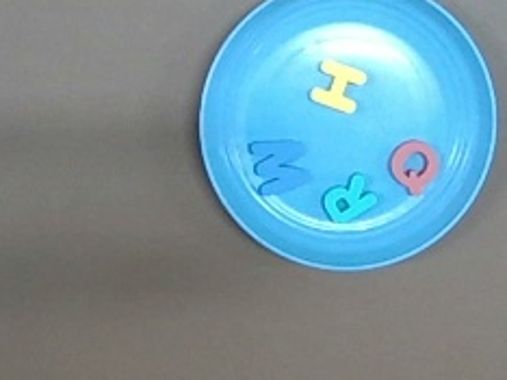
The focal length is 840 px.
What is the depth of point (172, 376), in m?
0.611
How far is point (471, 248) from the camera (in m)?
0.596
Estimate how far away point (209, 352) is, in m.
0.608
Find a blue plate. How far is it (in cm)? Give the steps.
Location: (347, 98)
Edges: (200, 123), (495, 123)
Size in pixels = 495 − 200 = 295 px
True size ≈ 19.7 cm
Distance = focal length × true size ÷ size in pixels = 840 × 19.7 ÷ 295 = 56.1 cm
